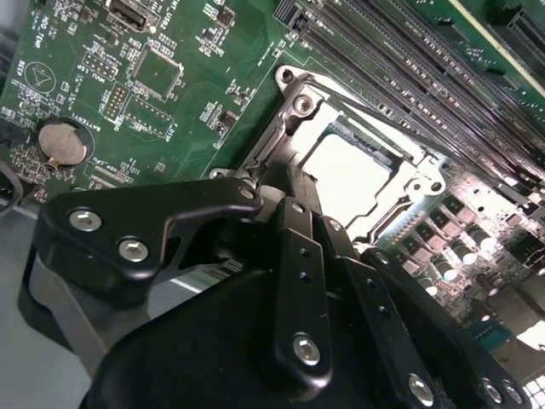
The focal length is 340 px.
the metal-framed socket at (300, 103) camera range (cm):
14.5
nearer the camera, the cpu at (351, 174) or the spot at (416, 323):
spot at (416, 323)
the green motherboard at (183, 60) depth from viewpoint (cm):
14.0
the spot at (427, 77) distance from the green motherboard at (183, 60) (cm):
10.4
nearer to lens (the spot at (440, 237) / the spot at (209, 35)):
spot at (209, 35)
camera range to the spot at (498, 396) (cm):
7.5
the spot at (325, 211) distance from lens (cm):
17.0
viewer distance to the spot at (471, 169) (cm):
16.7
